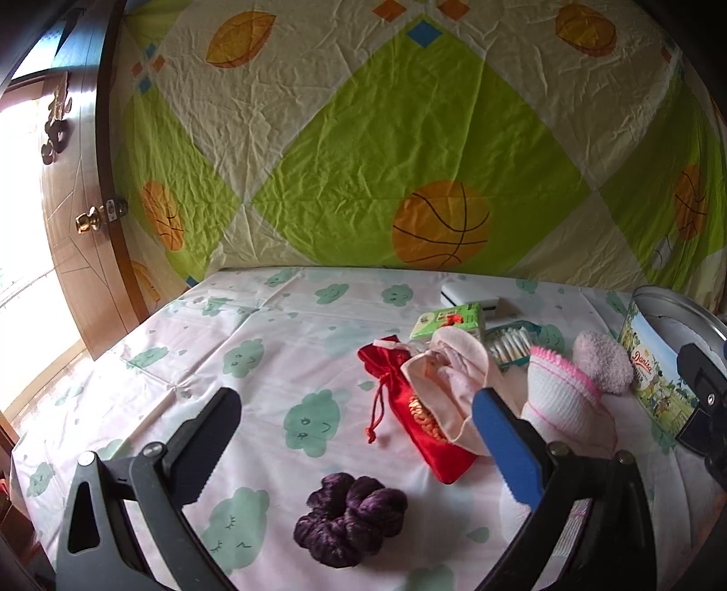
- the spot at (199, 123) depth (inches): 14.0
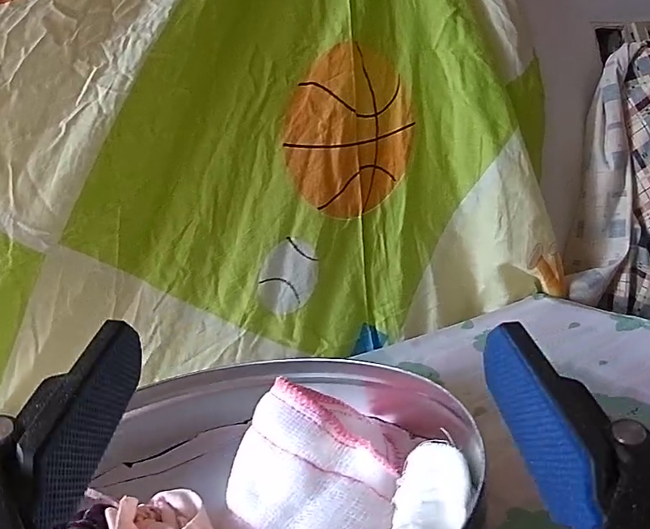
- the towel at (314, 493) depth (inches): 9.1
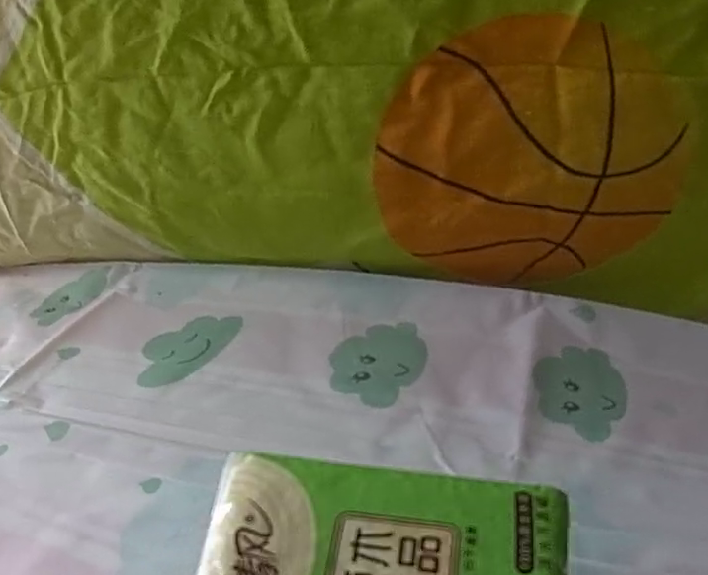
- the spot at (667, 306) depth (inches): 11.9
